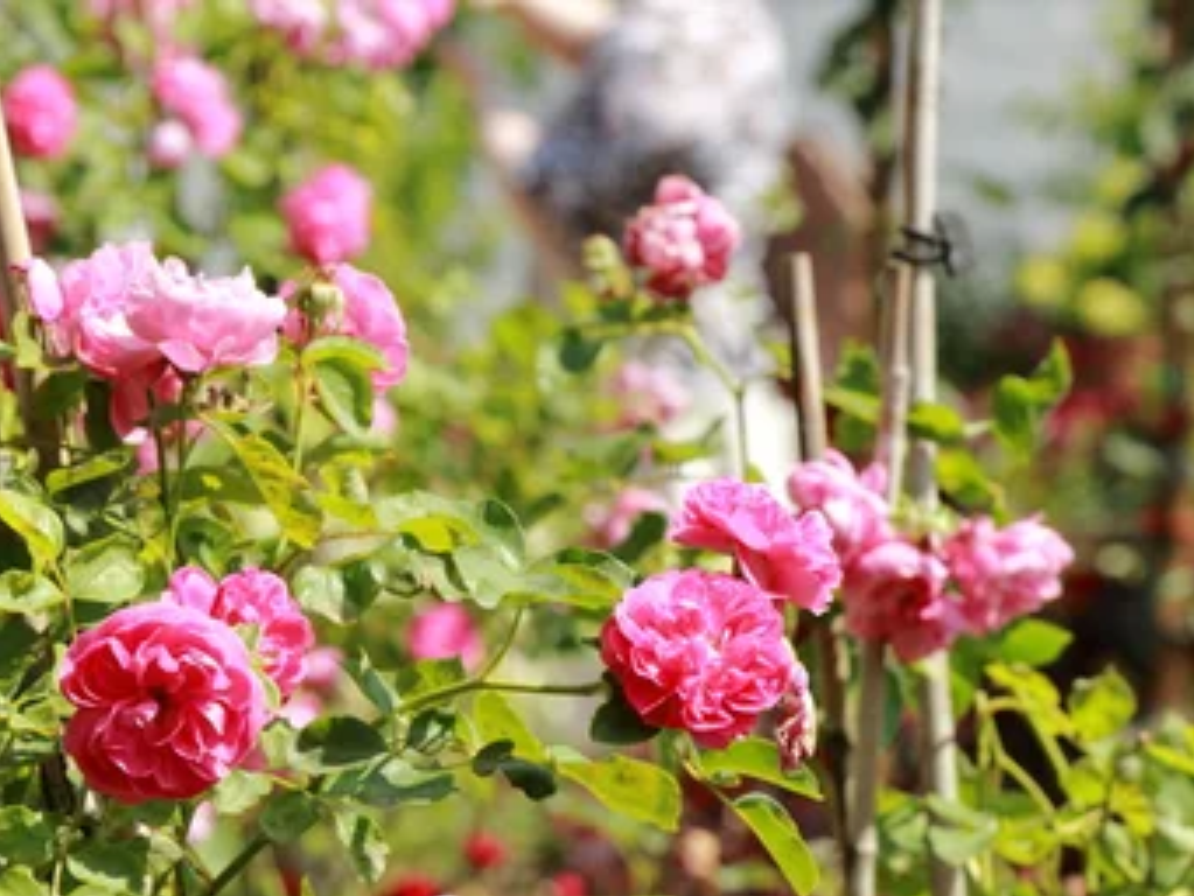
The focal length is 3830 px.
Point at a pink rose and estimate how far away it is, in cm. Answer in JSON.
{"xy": [159, 701], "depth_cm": 129.4}
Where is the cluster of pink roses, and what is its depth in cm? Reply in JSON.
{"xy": [929, 565], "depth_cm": 161.7}
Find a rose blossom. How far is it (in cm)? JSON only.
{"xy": [702, 656], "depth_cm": 134.9}
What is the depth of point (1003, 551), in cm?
165.6
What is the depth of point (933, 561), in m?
1.619
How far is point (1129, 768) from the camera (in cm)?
179.7
